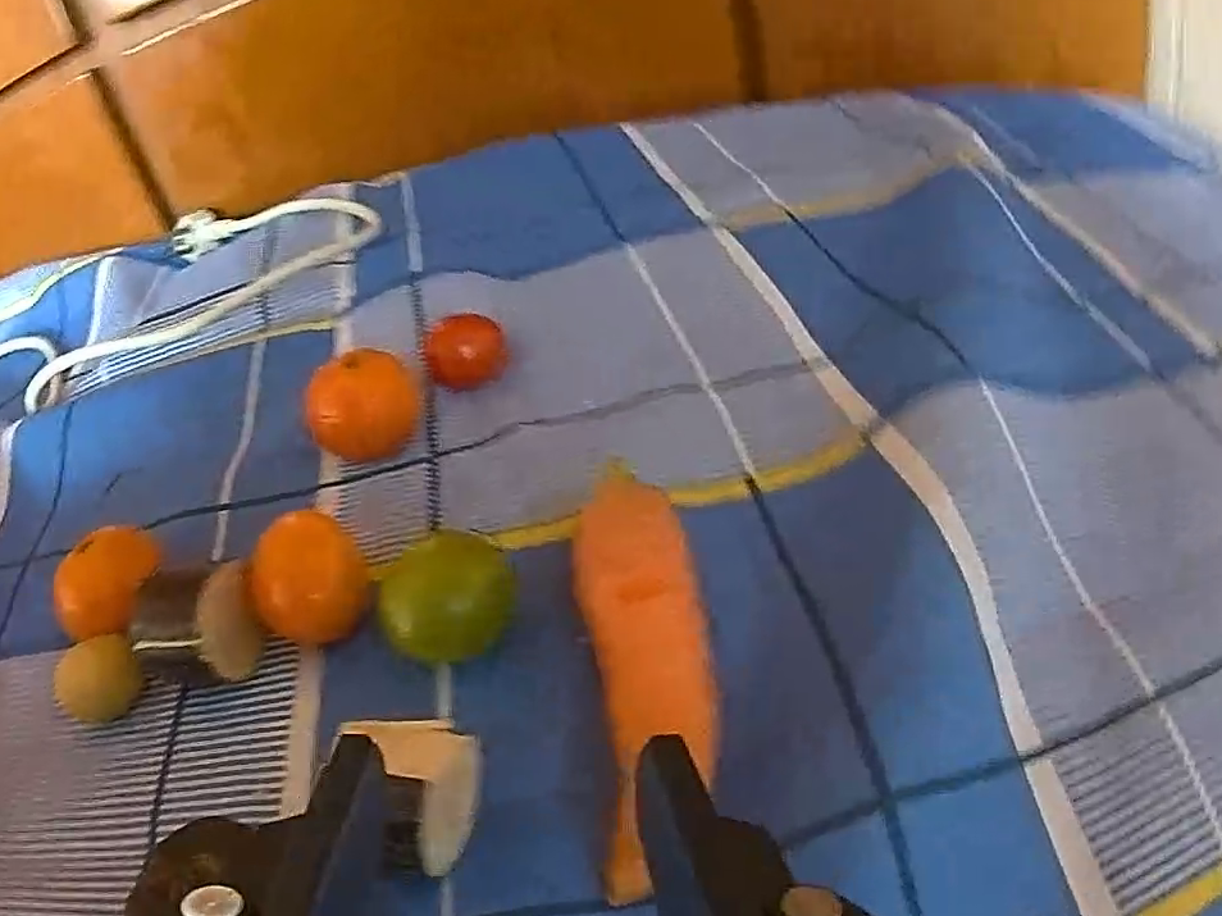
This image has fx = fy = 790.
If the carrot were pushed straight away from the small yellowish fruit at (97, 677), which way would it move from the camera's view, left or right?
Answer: right
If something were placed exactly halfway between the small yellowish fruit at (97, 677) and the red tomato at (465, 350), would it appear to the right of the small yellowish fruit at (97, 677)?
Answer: yes
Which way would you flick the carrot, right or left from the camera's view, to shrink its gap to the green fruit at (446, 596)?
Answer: left
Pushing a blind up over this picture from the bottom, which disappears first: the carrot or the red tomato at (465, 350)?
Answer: the carrot
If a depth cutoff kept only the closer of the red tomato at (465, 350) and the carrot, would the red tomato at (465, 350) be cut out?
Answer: yes
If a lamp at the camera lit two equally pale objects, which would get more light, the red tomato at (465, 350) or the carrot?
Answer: the carrot
